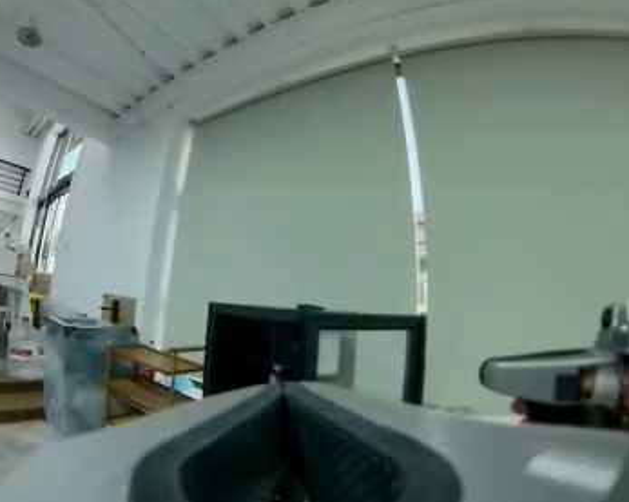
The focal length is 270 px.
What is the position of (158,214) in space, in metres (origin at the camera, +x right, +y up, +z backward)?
(-1.157, 0.277, -1.825)

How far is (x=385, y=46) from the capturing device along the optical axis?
1.43 m

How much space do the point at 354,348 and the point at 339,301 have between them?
2.294 feet

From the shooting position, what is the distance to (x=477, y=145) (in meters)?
1.24

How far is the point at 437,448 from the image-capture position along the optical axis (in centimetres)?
7.2

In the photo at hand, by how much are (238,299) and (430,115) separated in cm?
151.7

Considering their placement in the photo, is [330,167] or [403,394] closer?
[403,394]

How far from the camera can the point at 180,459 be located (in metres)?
0.06

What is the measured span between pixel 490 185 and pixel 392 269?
0.61 m

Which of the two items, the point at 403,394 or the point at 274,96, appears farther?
the point at 274,96

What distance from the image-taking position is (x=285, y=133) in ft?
5.58

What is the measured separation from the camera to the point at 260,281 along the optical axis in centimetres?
157.1

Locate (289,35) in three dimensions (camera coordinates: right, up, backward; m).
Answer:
(-0.123, 1.409, -1.509)

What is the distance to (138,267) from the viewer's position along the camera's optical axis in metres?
1.75

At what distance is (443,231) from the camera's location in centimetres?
124.7

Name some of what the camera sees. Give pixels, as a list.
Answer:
- window blind (533,209)

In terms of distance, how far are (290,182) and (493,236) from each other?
1.11 metres

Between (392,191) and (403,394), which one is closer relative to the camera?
(403,394)
